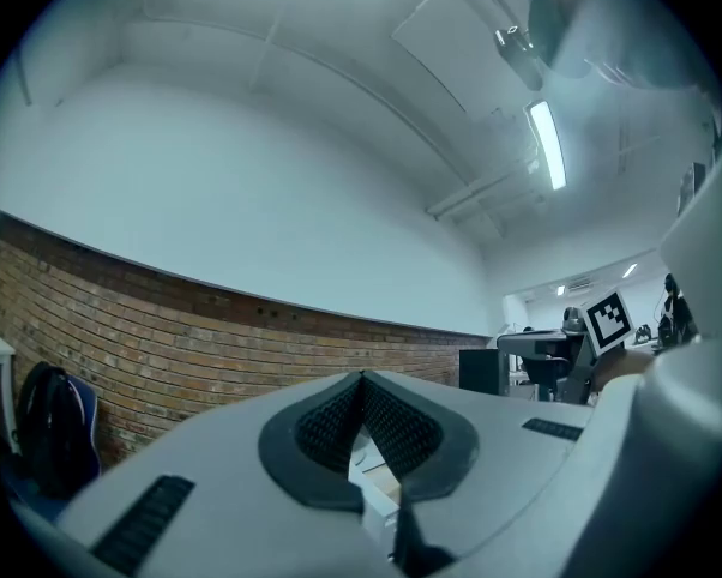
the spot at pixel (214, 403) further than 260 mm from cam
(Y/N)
Y.

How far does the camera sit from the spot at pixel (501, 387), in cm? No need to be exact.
132 cm or so.

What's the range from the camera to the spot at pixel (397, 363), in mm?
Depth: 1392 mm.

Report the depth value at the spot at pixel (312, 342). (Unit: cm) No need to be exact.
103 cm.

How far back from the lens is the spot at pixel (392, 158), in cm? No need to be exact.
179 cm.

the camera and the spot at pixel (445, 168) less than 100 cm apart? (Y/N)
N.

